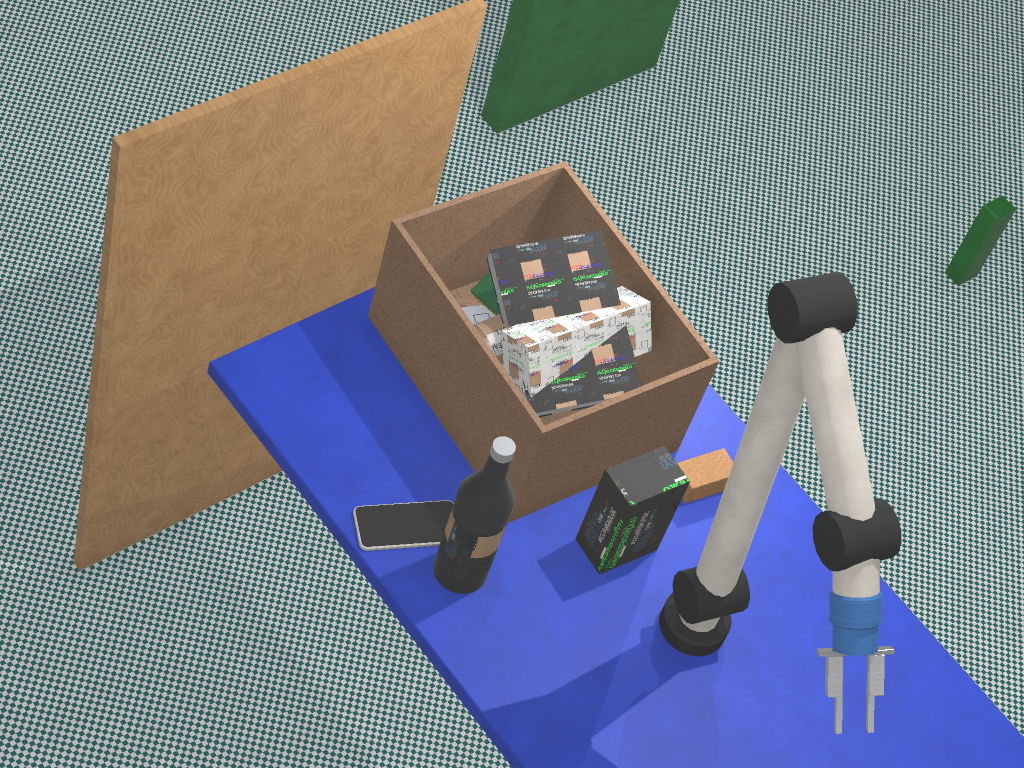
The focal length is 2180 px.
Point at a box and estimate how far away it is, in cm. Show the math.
Location: (706, 474)
Endpoints: (700, 456), (712, 494)
Size in the image = √((712 - 700)² + (494 - 456)²) = 40 px
Real size ≈ 5.8 cm
Distance = focal length · real size / size in the image = 2180 · 5.8 / 40 = 316.1 cm
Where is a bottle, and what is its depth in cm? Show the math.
Location: (476, 523)
Endpoints: (453, 504), (506, 524)
Size in the image = √((506 - 453)² + (524 - 504)²) = 57 px
Real size ≈ 7.5 cm
Distance = focal length · real size / size in the image = 2180 · 7.5 / 57 = 286.8 cm
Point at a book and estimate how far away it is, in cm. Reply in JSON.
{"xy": [562, 292], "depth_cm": 307.3}
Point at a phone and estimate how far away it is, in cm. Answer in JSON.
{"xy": [401, 524], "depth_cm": 302.3}
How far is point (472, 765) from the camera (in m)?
3.871
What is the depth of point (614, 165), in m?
4.825
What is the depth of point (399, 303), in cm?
313.7
